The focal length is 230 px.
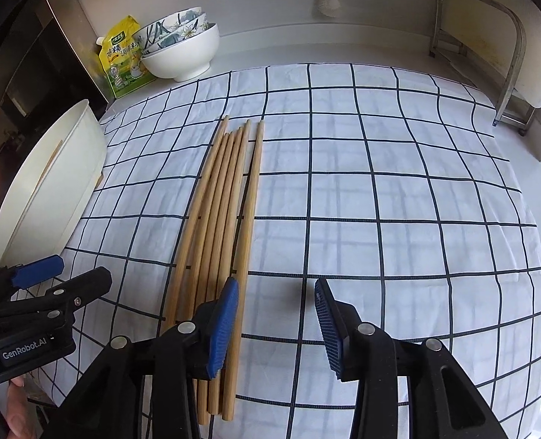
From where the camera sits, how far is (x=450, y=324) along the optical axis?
96mm

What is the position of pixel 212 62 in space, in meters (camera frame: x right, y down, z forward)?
(-0.107, -0.288, 0.340)

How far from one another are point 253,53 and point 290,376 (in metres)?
0.443

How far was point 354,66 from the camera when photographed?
7.68 inches

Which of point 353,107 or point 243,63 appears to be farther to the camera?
point 243,63

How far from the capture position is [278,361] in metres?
0.110

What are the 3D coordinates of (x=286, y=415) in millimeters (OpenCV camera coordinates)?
(8, 108, 93)

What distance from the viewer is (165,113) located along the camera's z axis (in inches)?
10.00

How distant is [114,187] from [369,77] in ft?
0.974

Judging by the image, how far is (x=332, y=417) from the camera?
0.087 m

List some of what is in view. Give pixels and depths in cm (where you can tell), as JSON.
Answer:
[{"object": "dark grid", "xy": [387, 201], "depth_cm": 14.4}, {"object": "metal-framed rack", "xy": [519, 55]}, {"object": "pale tabletop", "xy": [275, 48], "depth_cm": 32.5}]

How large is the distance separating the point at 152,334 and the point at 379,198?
18.3 centimetres

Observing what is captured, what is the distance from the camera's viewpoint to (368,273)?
125 millimetres

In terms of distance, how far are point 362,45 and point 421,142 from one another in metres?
0.271

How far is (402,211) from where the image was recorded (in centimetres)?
13.9

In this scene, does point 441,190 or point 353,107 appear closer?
point 441,190

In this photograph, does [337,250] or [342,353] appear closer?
[342,353]

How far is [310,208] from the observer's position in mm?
154
